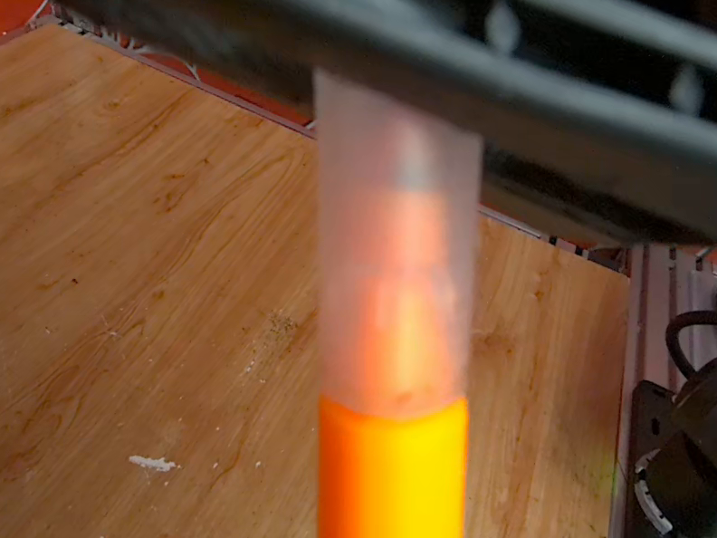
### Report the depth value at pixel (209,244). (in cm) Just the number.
52.9

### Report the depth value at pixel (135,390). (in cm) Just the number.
42.1

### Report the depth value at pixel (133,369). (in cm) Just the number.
43.3

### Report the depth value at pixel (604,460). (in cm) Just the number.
45.8

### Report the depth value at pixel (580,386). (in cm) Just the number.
50.4

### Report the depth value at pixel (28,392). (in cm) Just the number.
40.6

